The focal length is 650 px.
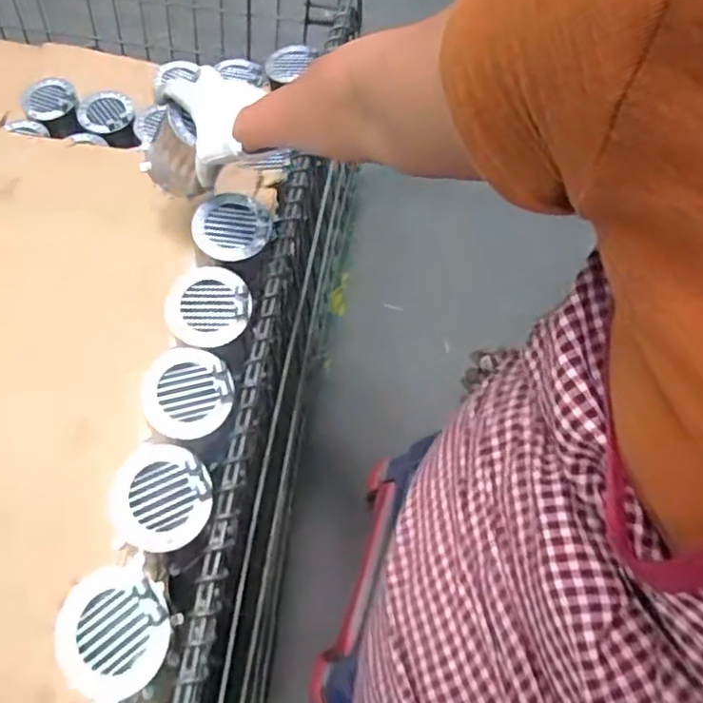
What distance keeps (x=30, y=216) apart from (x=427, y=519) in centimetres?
64.0

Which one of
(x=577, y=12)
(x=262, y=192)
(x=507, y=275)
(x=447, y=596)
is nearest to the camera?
(x=577, y=12)

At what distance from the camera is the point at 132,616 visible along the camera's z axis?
0.544 meters

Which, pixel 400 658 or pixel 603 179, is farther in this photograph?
pixel 400 658

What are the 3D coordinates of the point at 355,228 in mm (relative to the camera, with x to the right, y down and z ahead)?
(3, -243, 1254)

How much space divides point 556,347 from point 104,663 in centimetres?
43.2

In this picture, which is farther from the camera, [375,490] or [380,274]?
[380,274]

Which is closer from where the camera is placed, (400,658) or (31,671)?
(400,658)

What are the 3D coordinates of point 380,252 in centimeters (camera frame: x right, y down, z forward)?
(4.9, -19.6, 125.3)

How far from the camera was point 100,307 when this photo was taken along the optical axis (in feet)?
2.468

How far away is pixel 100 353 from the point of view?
74.4cm

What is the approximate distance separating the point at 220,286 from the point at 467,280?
67.2 cm

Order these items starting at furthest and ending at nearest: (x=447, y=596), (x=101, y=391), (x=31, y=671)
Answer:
(x=101, y=391) → (x=31, y=671) → (x=447, y=596)

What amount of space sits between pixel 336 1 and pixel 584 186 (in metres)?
0.899

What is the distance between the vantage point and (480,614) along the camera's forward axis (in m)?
0.388

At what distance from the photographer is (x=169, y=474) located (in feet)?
1.944

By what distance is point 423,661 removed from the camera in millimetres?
405

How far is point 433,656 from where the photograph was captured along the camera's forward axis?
0.404 meters

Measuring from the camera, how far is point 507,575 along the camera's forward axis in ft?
1.229

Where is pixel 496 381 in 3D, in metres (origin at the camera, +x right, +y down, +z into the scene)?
(0.086, 0.014, 0.442)

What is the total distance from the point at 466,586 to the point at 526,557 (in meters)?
0.048

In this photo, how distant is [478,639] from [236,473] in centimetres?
29.7

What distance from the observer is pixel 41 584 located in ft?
2.139
